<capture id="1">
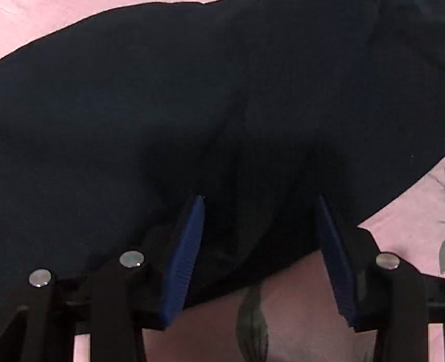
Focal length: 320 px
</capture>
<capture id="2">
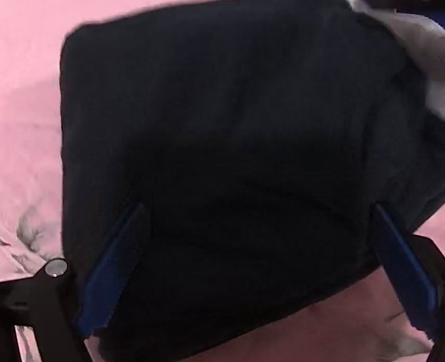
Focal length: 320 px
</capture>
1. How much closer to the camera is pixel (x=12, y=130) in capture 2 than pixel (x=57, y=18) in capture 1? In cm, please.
3.6 cm
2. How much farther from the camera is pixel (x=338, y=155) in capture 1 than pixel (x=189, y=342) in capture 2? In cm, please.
2.4 cm
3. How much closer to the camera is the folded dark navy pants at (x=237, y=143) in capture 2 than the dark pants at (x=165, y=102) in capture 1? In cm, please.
2.5 cm
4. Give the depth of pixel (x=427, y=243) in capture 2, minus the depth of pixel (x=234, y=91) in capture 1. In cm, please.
-6.2 cm
